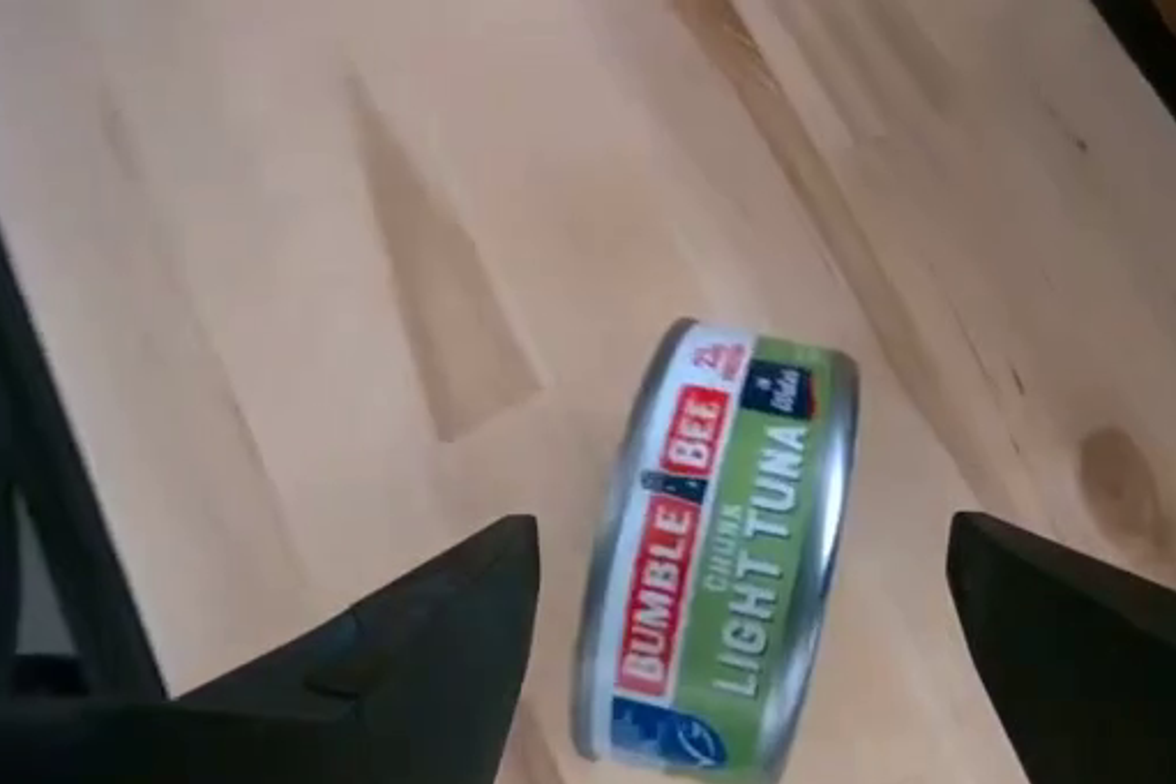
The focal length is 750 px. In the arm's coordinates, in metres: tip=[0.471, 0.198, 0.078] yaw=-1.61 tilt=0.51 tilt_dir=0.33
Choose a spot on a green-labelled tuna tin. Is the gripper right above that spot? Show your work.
Green-labelled tuna tin: at (718, 533)
Going straight down, the gripper lands at: (756, 542)
Offset right in the picture ≈ -0.006 m
Offset up in the picture ≈ 0.001 m
Picture right, in the arm's axes = (cos(yaw), sin(yaw)) = (cos(-1.61), sin(-1.61)) = (-0.039, -0.999)
Picture up, in the arm's axes = (-sin(yaw), cos(yaw)) = (0.999, -0.039)
Move = offset right × picture right + offset up × picture up = -0.006 × (-0.039, -0.999) + 0.001 × (0.999, -0.039) = (0.001, 0.006) m
New position = tip + move = (0.471, 0.198) + (0.001, 0.006) = (0.472, 0.204) m
Length of the move = √(0.001² + 0.006²) = 0.006 m
Lined up (within 0.02 m)? 0.006 < 0.02, so yes
